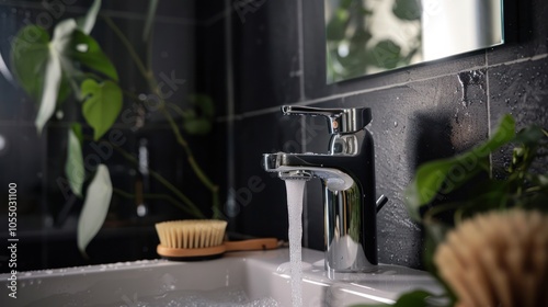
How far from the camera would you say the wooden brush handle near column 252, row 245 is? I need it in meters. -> about 1.092 meters
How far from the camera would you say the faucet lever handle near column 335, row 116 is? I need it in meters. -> about 0.927 meters
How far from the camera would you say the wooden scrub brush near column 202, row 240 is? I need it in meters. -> about 1.037 meters
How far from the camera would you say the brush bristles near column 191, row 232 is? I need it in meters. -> about 1.022 meters
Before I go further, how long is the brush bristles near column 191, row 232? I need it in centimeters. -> about 7.9 centimeters
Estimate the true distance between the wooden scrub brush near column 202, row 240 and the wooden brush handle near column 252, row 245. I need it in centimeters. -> about 8.2 centimeters
